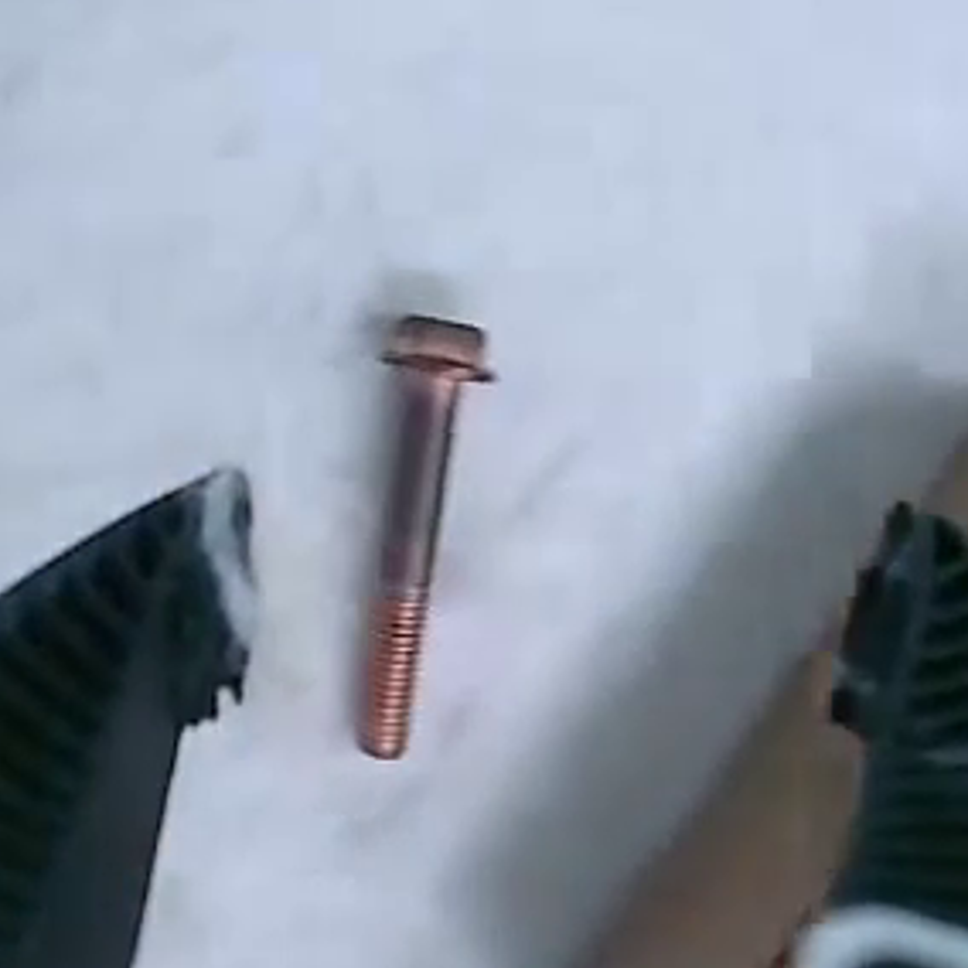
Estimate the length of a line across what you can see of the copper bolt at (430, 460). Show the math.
True size: about 6.1 cm
Edge pixels: (415, 699), (439, 321)
Apparent size = sqrt((439 - 415)^2 + (699 - 321)^2) = 379 px
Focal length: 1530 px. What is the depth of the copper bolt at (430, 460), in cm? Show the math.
Distance from the camera = focal length * true size / apparent size = 1530 * 6.1 / 379 = 24.6 cm
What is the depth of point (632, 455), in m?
0.26
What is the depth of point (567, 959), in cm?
25.0
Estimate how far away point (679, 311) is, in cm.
25.7
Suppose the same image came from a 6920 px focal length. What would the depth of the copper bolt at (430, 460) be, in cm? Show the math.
Distance from the camera = focal length * true size / apparent size = 6920 * 6.1 / 379 = 111.4 cm
